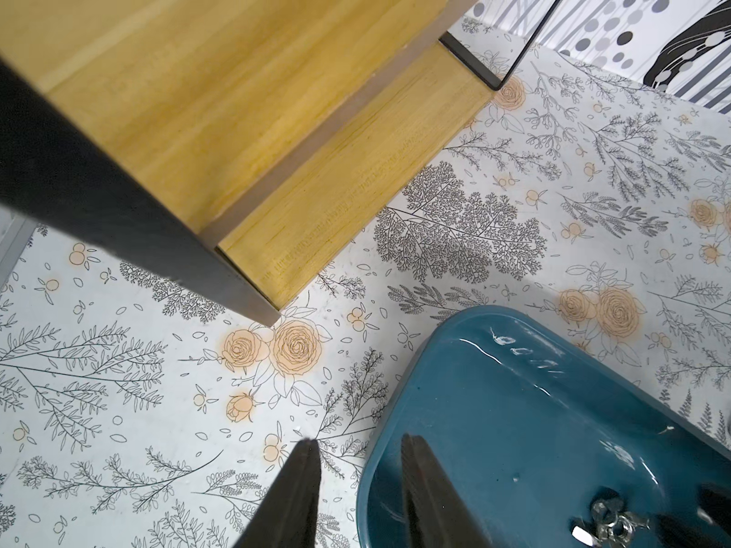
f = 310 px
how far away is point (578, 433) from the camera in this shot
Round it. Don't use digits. twenty-five centimetres
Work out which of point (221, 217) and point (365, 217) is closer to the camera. point (221, 217)
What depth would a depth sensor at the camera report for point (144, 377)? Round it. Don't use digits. twenty-two centimetres
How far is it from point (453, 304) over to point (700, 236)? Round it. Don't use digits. twenty-five centimetres
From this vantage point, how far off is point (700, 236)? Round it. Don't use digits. thirty centimetres
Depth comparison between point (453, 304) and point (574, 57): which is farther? point (574, 57)
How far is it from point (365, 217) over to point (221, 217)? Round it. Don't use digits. eighteen centimetres
